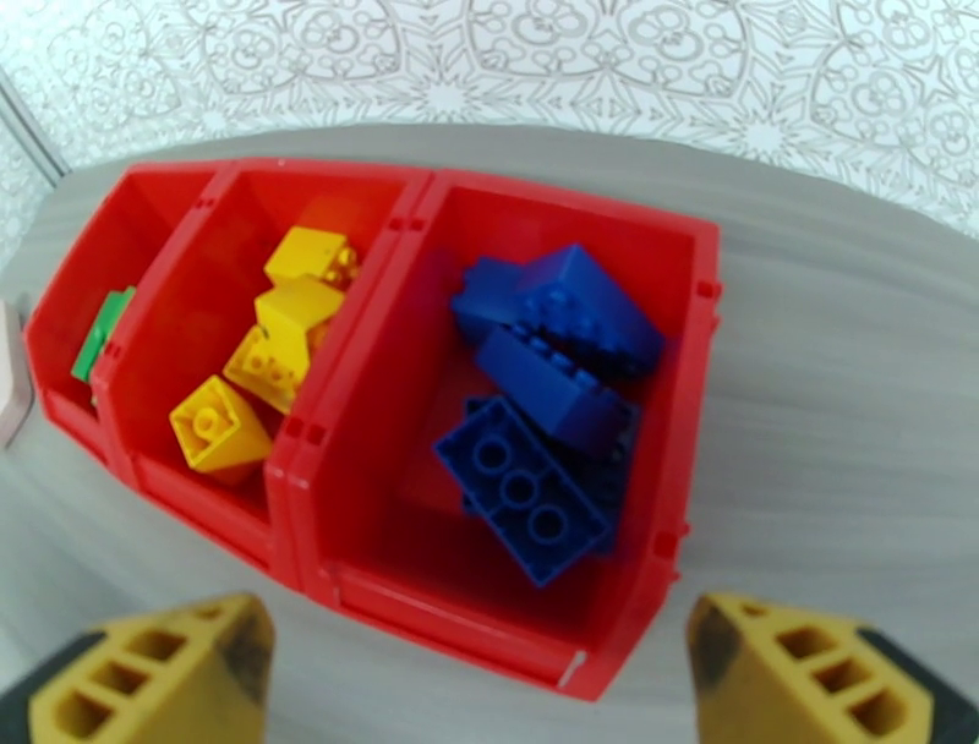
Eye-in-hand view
[request] A shout from the camera bounces off each object. Which of the blue brick at (518,486) or the green lego at (114,304) sends its echo back quicker?
Options: the green lego | the blue brick
[reply] the blue brick
[request] In the camera's view, should the gripper head right or left to get from the green lego at (114,304) to the blue brick at (518,486)?
Options: right | left
[reply] right
[request] If every pixel's x is replaced by image width minus x, does the green lego at (114,304) then sit to the left or right of the blue brick at (518,486)?
Options: left | right
[reply] right
